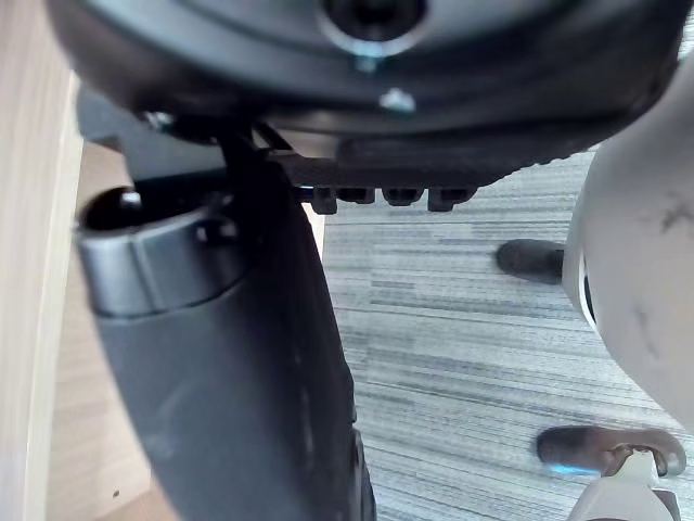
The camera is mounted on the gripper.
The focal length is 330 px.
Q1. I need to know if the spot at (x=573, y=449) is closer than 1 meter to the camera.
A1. yes

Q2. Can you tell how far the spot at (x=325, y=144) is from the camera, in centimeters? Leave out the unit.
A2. 6

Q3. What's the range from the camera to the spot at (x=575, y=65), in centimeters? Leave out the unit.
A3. 4

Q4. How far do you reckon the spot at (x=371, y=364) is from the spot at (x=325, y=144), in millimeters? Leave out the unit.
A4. 605

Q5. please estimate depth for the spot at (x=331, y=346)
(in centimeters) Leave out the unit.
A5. 7

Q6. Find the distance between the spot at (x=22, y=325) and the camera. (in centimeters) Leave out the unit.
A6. 26

